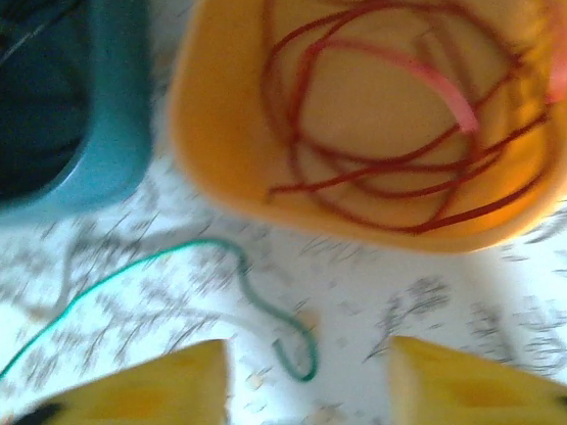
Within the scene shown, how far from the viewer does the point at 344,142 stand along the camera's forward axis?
21.5 centimetres

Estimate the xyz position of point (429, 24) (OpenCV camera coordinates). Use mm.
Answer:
(79, -102, 210)

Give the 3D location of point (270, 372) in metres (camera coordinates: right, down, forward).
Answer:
(-0.007, 0.083, 0.210)

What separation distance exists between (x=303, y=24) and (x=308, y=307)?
16.2cm

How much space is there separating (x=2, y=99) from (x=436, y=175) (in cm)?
30.5

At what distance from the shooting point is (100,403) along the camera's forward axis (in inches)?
2.63

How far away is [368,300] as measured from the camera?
201mm

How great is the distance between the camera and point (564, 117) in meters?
0.13

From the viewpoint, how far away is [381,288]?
0.20 metres

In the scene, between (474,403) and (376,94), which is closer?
(474,403)

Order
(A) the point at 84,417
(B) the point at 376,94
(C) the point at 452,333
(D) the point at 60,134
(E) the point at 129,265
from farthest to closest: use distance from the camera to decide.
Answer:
1. (D) the point at 60,134
2. (E) the point at 129,265
3. (B) the point at 376,94
4. (C) the point at 452,333
5. (A) the point at 84,417

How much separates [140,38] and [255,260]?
0.15m

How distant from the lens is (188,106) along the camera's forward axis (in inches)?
7.10

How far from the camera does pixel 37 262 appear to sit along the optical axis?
10.50 inches

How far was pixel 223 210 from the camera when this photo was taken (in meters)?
0.23

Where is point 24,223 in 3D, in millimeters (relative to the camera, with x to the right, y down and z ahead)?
(-154, 6, 243)

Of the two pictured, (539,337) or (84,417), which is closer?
(84,417)

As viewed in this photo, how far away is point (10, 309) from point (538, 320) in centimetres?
30.8

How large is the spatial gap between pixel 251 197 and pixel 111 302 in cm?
13.0

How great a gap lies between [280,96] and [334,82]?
0.03 meters

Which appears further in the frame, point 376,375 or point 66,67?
point 66,67

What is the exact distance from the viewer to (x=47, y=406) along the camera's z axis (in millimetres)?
66

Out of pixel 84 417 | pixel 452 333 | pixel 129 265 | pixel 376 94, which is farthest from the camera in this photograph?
pixel 129 265
